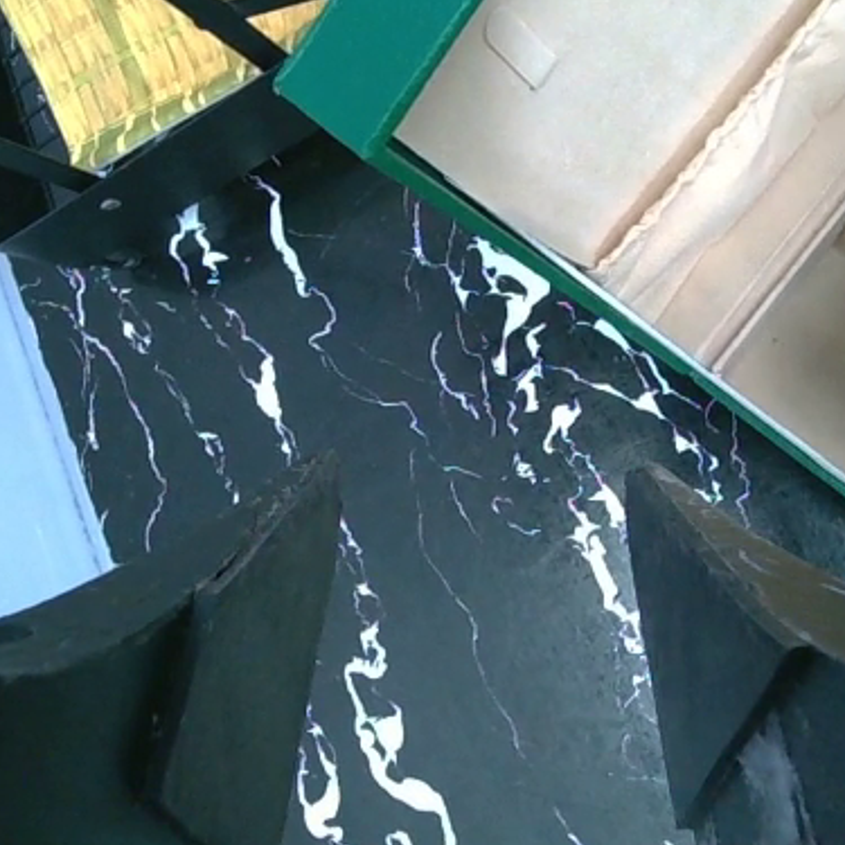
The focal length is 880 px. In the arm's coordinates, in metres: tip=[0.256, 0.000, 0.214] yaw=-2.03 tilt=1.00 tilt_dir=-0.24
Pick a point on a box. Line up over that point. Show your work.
Box: pixel (584, 41)
Where the gripper would land: (654, 463)
Error right in the picture: about 0.009 m (as if seen from straight overhead; perspective puts the point's pixel left of the landing spot)
Error up in the picture: about 0.097 m
Picture right, in the arm's axes = (cos(yaw), sin(yaw)) = (cos(-2.03), sin(-2.03)) = (-0.443, -0.896)
Picture up, in the arm's axes = (-sin(yaw), cos(yaw)) = (0.896, -0.443)
Move = error right * picture right + error up * picture up = 0.009 * (-0.443, -0.896) + 0.097 * (0.896, -0.443) = (0.083, -0.051) m
New position = tip + move = (0.256, 0.000) + (0.083, -0.051) = (0.339, -0.051) m
Length of the move = sqrt(0.083^2 + (-0.051)^2) = 0.097 m
Lined up to begin with (within 0.02 m)? 0.097 >= 0.02, so no
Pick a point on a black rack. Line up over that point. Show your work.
Black rack: pixel (89, 233)
Where the gripper would land: (654, 463)
Error right in the picture: about -0.234 m
Error up in the picture: about 0.096 m
Picture right, in the arm's axes = (cos(yaw), sin(yaw)) = (cos(-2.03), sin(-2.03)) = (-0.443, -0.896)
Picture up, in the arm's axes = (-sin(yaw), cos(yaw)) = (0.896, -0.443)
Move = error right * picture right + error up * picture up = -0.234 * (-0.443, -0.896) + 0.096 * (0.896, -0.443) = (0.190, 0.167) m
New position = tip + move = (0.256, 0.000) + (0.190, 0.167) = (0.446, 0.167) m
Length of the move = sqrt(0.190^2 + 0.167^2) = 0.253 m
Lined up to begin with (within 0.02 m)? 0.253 >= 0.02, so no
